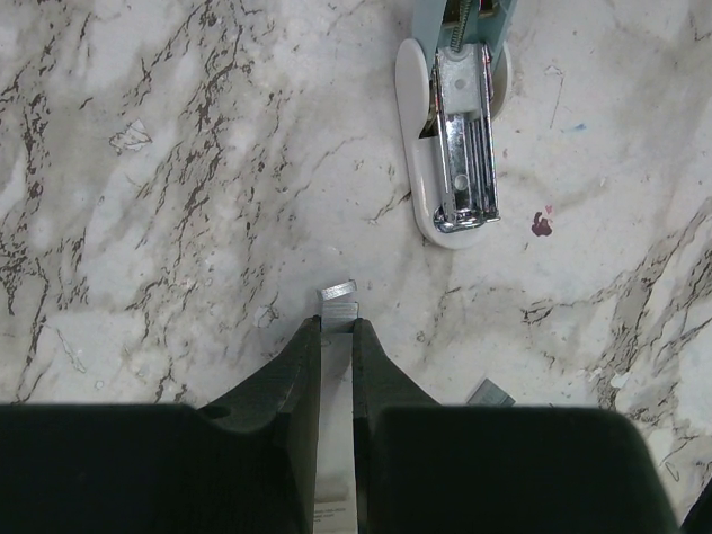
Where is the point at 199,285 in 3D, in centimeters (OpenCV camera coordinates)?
(-5.1, 0.6, 14.5)

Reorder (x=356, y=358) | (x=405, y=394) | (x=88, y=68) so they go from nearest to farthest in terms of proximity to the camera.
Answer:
(x=405, y=394)
(x=356, y=358)
(x=88, y=68)

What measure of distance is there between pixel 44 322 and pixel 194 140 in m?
0.074

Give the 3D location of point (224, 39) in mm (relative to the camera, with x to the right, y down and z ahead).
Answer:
(-40, -69, 134)

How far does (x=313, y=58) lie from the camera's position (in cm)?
13.9

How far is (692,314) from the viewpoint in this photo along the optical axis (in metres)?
0.182

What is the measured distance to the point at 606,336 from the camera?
176mm

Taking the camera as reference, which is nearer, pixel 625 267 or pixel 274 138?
pixel 274 138

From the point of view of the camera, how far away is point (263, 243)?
146 millimetres

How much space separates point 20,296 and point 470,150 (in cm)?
14.6

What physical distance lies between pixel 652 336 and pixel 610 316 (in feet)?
0.078

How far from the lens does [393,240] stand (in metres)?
0.154

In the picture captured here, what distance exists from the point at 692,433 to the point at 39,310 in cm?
26.1

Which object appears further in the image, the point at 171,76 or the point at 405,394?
the point at 171,76

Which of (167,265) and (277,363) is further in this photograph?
(167,265)

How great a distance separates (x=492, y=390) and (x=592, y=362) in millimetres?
44

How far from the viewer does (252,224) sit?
0.144 metres

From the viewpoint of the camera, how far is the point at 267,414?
7.3 centimetres

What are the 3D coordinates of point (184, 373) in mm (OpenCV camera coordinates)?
(-58, 36, 148)

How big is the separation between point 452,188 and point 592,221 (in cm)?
6.6

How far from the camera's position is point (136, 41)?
5.12 inches

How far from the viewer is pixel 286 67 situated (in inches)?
5.45

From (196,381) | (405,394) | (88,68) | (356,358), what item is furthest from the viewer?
(196,381)
